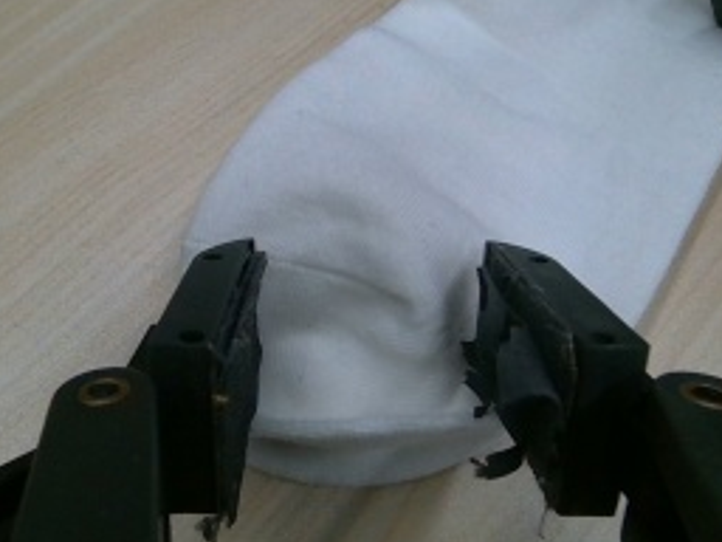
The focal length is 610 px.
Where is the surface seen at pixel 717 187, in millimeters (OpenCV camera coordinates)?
(81, -19, 145)

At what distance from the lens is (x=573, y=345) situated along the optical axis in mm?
71

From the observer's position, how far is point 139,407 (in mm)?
63

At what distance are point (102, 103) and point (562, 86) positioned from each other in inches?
4.14

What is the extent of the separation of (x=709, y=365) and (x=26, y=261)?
0.444 ft

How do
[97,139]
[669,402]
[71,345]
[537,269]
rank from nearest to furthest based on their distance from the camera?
1. [669,402]
2. [537,269]
3. [71,345]
4. [97,139]

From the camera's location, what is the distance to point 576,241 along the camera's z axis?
11.7 cm

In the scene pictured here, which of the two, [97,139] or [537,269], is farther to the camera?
[97,139]

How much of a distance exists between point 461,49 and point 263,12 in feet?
0.167

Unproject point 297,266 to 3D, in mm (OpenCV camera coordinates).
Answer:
(-10, -1, 97)

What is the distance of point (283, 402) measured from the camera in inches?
3.53

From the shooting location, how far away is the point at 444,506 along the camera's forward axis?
0.343 ft

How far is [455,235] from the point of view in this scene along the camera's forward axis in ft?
0.346

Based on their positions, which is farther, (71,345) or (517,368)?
(71,345)

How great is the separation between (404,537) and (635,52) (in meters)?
0.127

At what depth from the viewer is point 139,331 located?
112mm

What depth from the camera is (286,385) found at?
91 mm

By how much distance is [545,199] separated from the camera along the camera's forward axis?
4.75 inches

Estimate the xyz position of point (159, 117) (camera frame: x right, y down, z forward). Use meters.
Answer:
(-0.046, -0.035, 0.135)

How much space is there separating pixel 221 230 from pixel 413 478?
51mm

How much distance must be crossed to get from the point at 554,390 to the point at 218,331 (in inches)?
1.59

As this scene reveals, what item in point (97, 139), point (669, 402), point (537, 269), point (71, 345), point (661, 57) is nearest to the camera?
point (669, 402)

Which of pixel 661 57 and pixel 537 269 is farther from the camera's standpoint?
pixel 661 57
